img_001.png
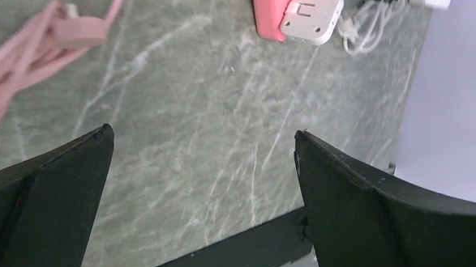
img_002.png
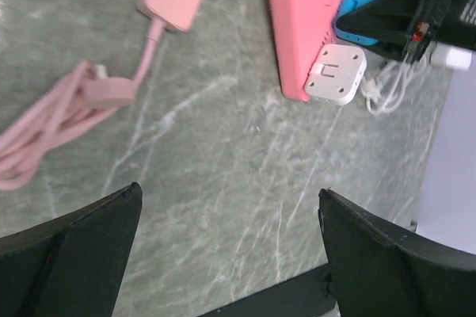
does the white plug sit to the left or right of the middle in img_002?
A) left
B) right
B
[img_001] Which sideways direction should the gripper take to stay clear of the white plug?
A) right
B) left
B
